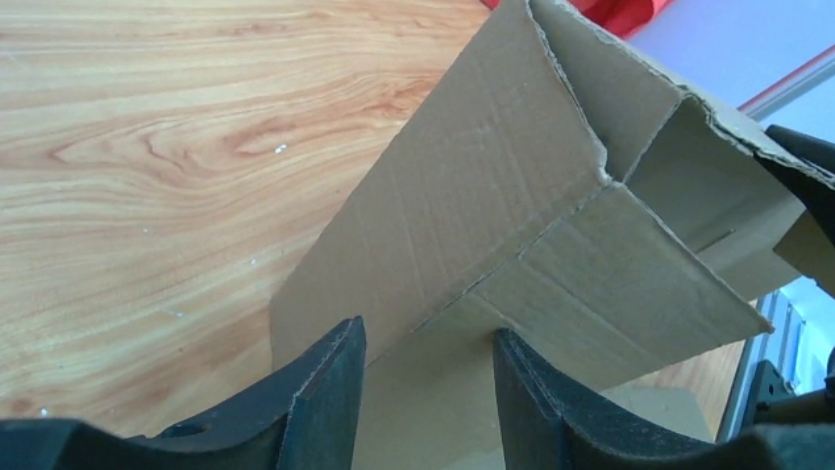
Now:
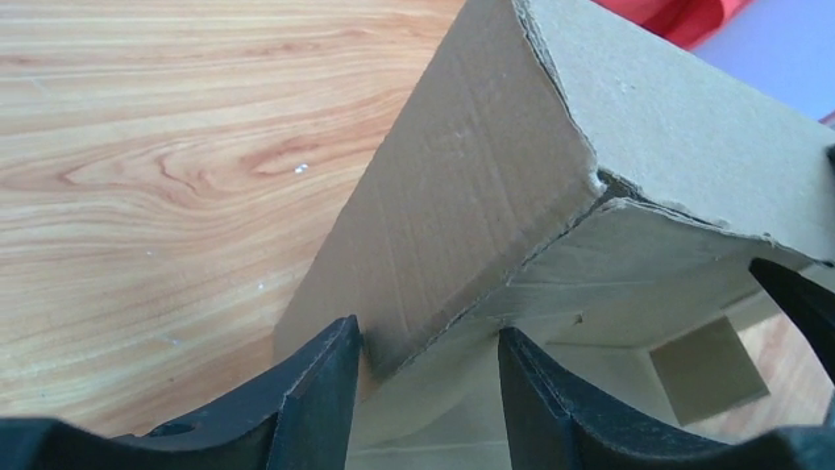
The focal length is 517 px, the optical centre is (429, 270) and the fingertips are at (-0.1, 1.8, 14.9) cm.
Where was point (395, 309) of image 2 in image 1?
[412, 279]
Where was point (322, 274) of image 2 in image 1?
[327, 250]
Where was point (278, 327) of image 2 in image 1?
[274, 299]
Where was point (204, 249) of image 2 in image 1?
[198, 226]
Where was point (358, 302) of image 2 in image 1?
[370, 274]
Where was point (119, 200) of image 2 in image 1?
[110, 179]
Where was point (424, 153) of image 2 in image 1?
[445, 144]
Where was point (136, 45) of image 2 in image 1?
[109, 21]
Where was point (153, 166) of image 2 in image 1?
[140, 145]
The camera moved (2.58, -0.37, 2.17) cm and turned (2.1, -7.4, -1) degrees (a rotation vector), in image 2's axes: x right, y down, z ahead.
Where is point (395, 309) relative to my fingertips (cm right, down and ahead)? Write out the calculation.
Same point in image 1: (412, 279)
Lens distortion: small
Corrected for the turn = (412, 279) rotated by (-2.1, 7.4, 1) degrees = (479, 298)
Shift in x = 479 - 395 = 84 px
Pixels from centre = 479 - 429 = 50 px
Depth = (focal length × move right - pixels from centre × move ahead) / shift = (517 × 2.58 - 50 × 2.17) / 84 = (1333.86 - 108.5) / 84 = 1225.36 / 84 = 14.6 cm
Right of the camera = (x - centre x) × depth / focal length = (395 - 429) × 14.6 / 517 = -1.0 cm
Down from the camera = (y - centre y) × depth / focal length = (309 - 270) × 14.6 / 517 = 1.1 cm
Offset = (right, down, depth) - fingertips = (-1.0, 1.1, 14.6) - (-0.1, 1.8, 14.9) = (-0.9, -0.7, -0.3) cm
Between the fingers? yes
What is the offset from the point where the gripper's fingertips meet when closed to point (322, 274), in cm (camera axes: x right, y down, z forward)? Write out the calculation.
Same point in image 1: (327, 250)
Lens distortion: small
Corrected for the turn = (327, 250) rotated by (-2.1, 7.4, 1) degrees = (395, 268)
Shift in x = 395 - 322 = 73 px
Pixels from centre = 395 - 429 = -34 px
Depth = (focal length × move right - pixels from centre × move ahead) / shift = (517 × 2.58 - (-34) × 2.17) / 73 = (1333.86 - (-73.78)) / 73 = 1407.64 / 73 = 19.3 cm
Right of the camera = (x - centre x) × depth / focal length = (322 - 429) × 19.3 / 517 = -4.0 cm
Down from the camera = (y - centre y) × depth / focal length = (274 - 270) × 19.3 / 517 = 0.1 cm
Offset = (right, down, depth) - fingertips = (-4.0, 0.1, 19.3) - (-0.1, 1.8, 14.9) = (-3.9, -1.7, 4.4) cm
Between the fingers? no
